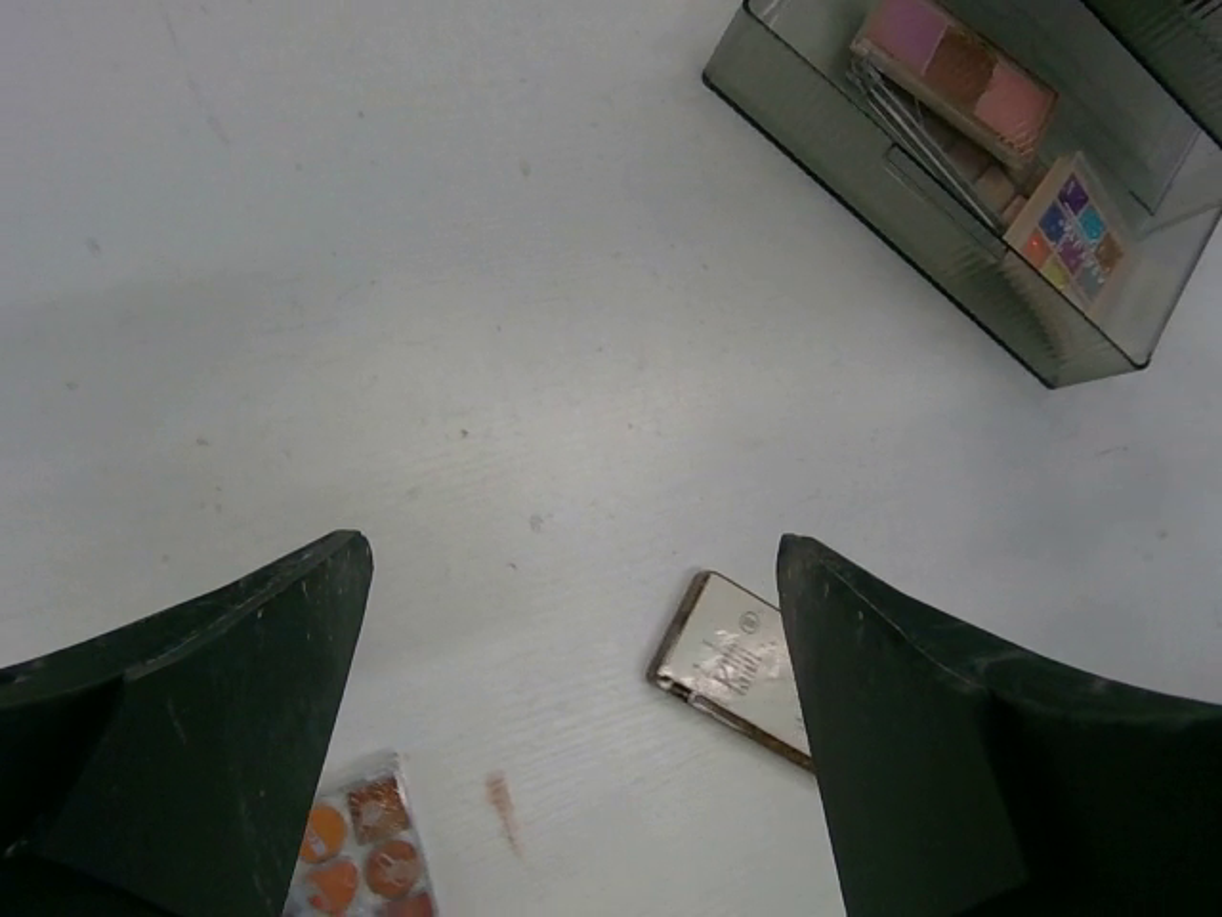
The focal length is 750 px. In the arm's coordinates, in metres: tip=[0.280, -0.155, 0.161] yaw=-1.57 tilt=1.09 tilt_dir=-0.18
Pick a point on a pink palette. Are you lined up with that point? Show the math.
Pink palette: pixel (909, 39)
Going straight down, the gripper lands at: (458, 572)
Offset right in the picture ~ 0.198 m
Offset up in the picture ~ 0.254 m
Picture right, in the arm's axes = (cos(yaw), sin(yaw)) = (cos(-1.57), sin(-1.57)) = (0.001, -1.000)
Picture up, in the arm's axes = (-sin(yaw), cos(yaw)) = (1.000, 0.001)
Move = offset right * picture right + offset up * picture up = 0.198 * (0.001, -1.000) + 0.254 * (1.000, 0.001) = (0.254, -0.198) m
Goal = tip + move = (0.280, -0.155) + (0.254, -0.198) = (0.534, -0.353) m
Length of the move = sqrt(0.254**2 + (-0.198)**2) = 0.322 m
Lined up (within 0.02 m)? 0.322 >= 0.02, so no
